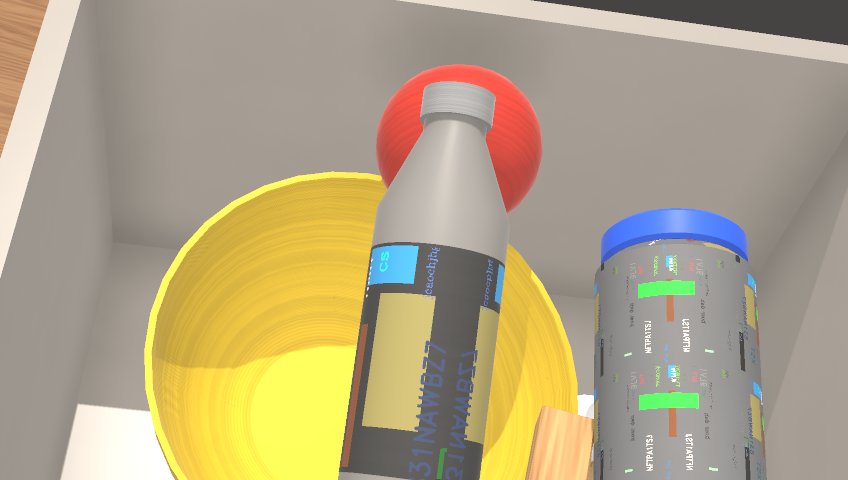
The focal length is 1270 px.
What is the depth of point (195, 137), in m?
0.668
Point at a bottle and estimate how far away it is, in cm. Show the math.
Location: (431, 303)
Edge pixels: (367, 276), (501, 293)
Span in pixels = sqrt((501 - 367)**2 + (293 - 276)**2) = 135 px
Actual span ~ 5.3 cm
Distance from the camera = focal length * actual span / span in pixels = 1270 * 5.3 / 135 = 49.9 cm
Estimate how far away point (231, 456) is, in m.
0.592
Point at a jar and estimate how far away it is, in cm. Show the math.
Location: (677, 351)
Edge pixels: (594, 344), (758, 344)
Span in pixels = 758 - 594 = 164 px
Actual span ~ 6.9 cm
Distance from the camera = focal length * actual span / span in pixels = 1270 * 6.9 / 164 = 53.4 cm
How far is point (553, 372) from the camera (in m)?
0.598
